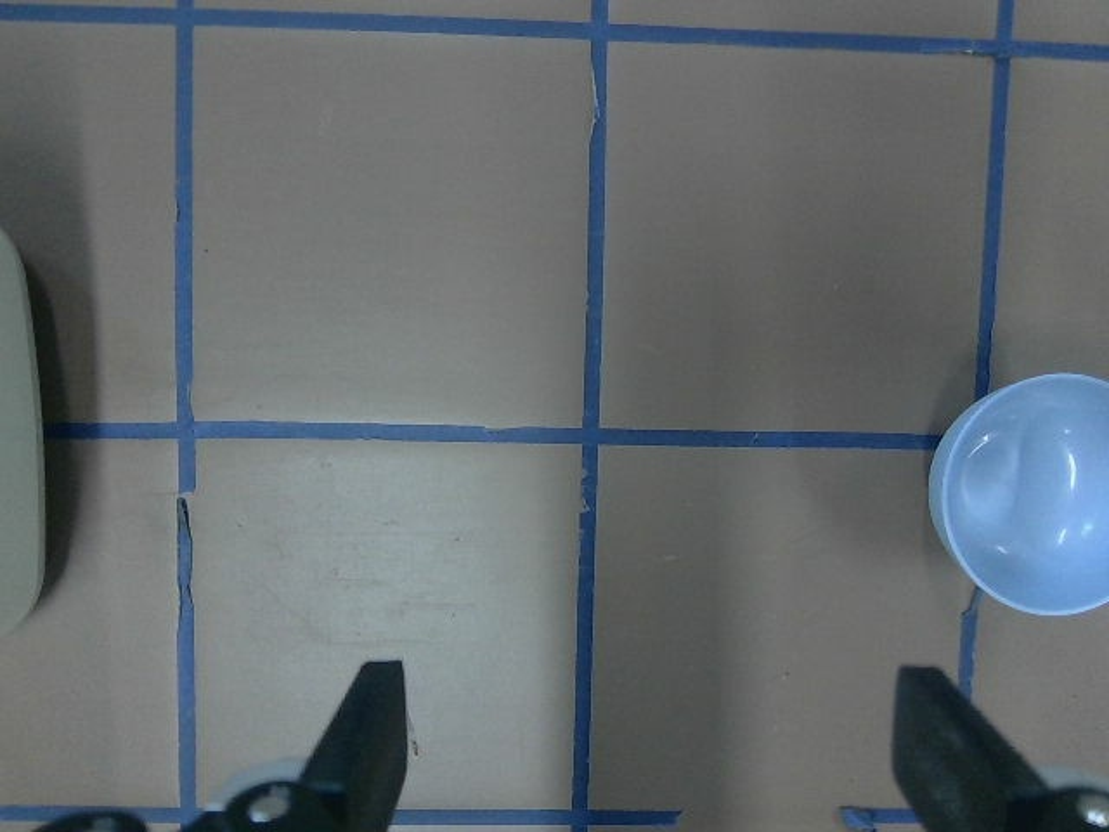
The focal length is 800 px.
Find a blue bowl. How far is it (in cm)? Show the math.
Pixel: (1018, 481)
Opposite edges: (1018, 382), (1018, 609)
Size in pixels = 609 − 382 = 227 px
Real size ≈ 12.7 cm
Distance from the camera = focal length × real size / size in pixels = 800 × 12.7 / 227 = 44.8 cm
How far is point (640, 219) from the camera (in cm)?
47.9
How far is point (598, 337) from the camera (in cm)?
48.3
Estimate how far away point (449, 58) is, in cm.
46.9
